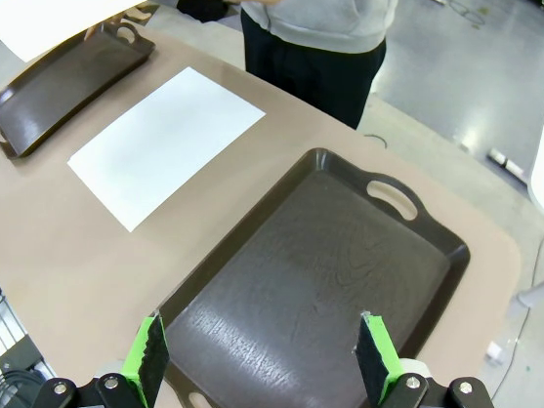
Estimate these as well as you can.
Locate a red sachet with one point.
not in frame

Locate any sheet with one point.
[170, 142]

